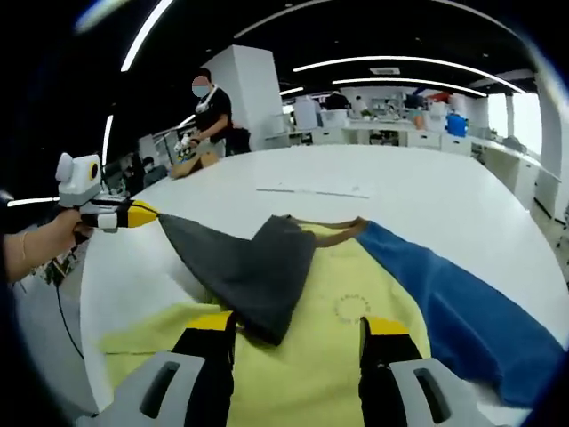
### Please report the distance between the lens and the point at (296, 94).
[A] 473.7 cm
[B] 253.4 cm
[A] 473.7 cm

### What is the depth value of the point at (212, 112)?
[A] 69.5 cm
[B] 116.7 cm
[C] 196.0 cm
[B] 116.7 cm

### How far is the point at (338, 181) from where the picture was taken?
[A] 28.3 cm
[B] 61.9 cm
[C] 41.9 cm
[C] 41.9 cm

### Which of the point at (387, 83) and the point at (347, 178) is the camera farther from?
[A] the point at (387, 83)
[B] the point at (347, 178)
[A] the point at (387, 83)

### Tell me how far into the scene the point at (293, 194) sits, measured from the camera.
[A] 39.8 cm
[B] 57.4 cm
[A] 39.8 cm

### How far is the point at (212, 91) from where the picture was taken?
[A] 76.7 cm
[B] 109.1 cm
[B] 109.1 cm

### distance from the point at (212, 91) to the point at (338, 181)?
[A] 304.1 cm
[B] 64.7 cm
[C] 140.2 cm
[C] 140.2 cm

